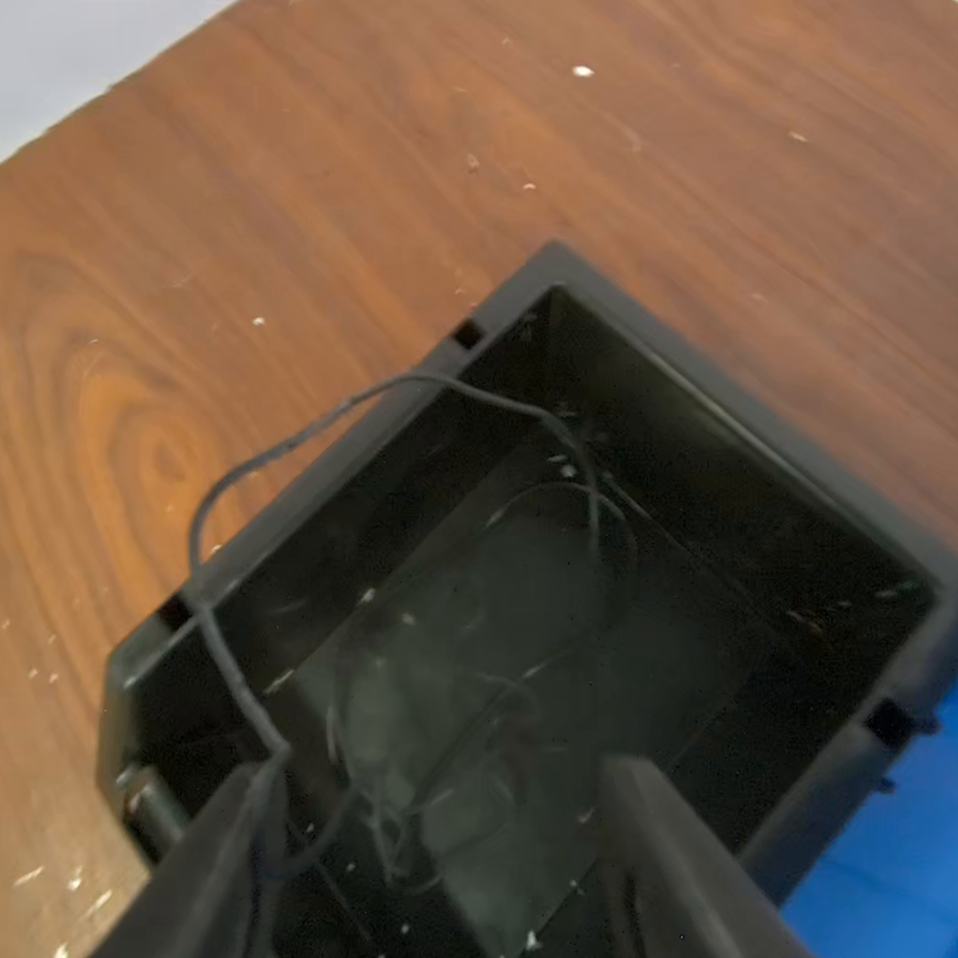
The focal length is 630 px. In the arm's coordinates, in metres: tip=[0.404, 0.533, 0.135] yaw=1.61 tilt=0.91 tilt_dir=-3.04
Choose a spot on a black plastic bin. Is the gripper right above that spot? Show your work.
Black plastic bin: at (773, 432)
Going straight down, the gripper lands at: (445, 782)
Error right in the picture ~ 0.078 m
Error up in the picture ~ 0.068 m
Picture right, in the arm's axes = (cos(yaw), sin(yaw)) = (cos(1.61), sin(1.61)) = (-0.039, 0.999)
Picture up, in the arm's axes = (-sin(yaw), cos(yaw)) = (-0.999, -0.039)
Move = error right * picture right + error up * picture up = 0.078 * (-0.039, 0.999) + 0.068 * (-0.999, -0.039) = (-0.071, 0.075) m
Goal = tip + move = (0.404, 0.533) + (-0.071, 0.075) = (0.333, 0.608) m
Length of the move = sqrt((-0.071)**2 + 0.075**2) = 0.103 m
Lined up (within 0.02 m)? 0.103 >= 0.02, so no
